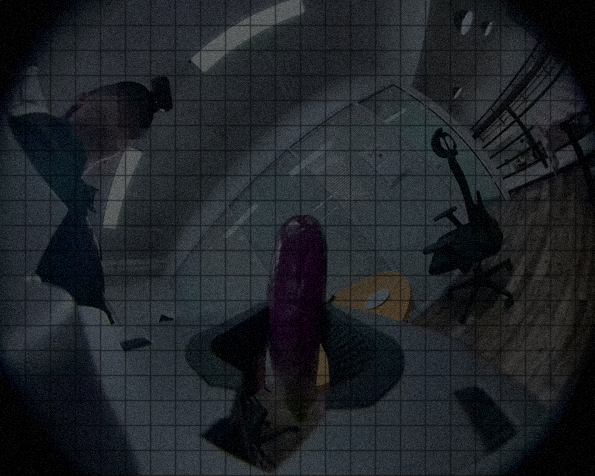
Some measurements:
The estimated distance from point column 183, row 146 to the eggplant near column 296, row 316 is 3.11m.
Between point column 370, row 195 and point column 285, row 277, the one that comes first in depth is point column 285, row 277.
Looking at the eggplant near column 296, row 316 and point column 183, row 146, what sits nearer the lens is the eggplant near column 296, row 316.
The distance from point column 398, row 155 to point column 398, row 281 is 1.37m.
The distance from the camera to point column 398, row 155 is 1.22m.
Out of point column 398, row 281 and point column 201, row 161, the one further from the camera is point column 201, row 161.
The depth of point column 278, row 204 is 1.60m.
